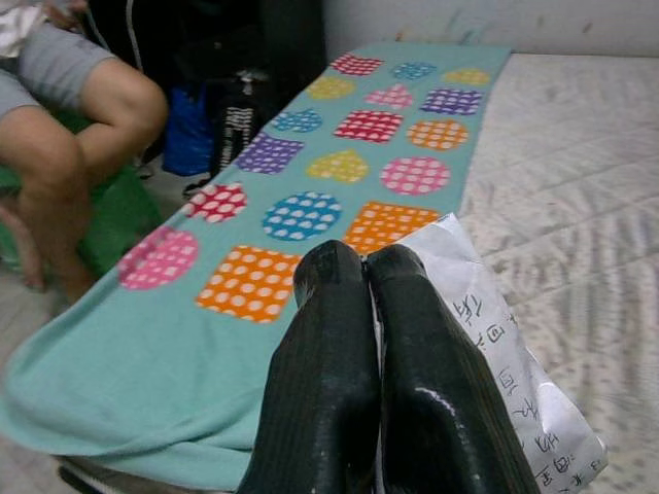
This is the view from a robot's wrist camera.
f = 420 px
Of the surface at (198, 467) and the crinkled white paper at (494, 329), which has the smaller depth?
Answer:
The surface at (198, 467) and the crinkled white paper at (494, 329) differ in depth, and the closer of them is the crinkled white paper at (494, 329).
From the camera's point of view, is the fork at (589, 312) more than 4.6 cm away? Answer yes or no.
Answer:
There isn't a fork in this view.
Tell me the distance between the camera and the surface at (556, 409).
Answer:
The scene depth at the surface at (556, 409) is 10.4 cm.
